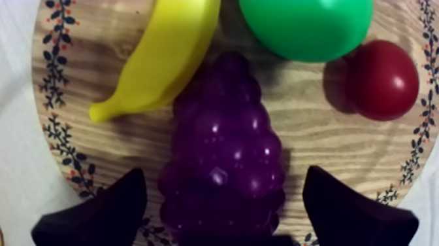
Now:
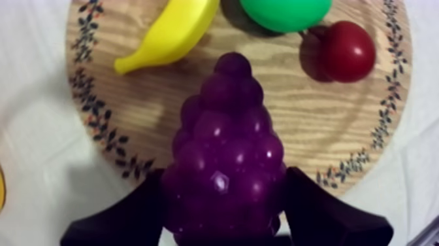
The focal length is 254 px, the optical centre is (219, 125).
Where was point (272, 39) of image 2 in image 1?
[289, 63]
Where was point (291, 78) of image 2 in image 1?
[312, 113]
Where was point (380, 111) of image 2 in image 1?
[413, 141]
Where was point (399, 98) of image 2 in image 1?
[433, 123]
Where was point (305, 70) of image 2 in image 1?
[329, 101]
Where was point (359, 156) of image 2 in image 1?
[387, 194]
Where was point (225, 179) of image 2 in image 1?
moved
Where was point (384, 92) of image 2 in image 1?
[418, 119]
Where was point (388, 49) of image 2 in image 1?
[424, 66]
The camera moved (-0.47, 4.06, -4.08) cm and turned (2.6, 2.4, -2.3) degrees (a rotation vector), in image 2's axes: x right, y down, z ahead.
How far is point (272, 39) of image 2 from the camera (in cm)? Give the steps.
Match in image 1: (289, 63)
Lens distortion: too large to triangulate
Depth ≈ 19.7 cm
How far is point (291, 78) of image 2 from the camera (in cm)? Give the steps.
Match in image 1: (312, 113)
Lens distortion: too large to triangulate
Depth ≈ 20.5 cm
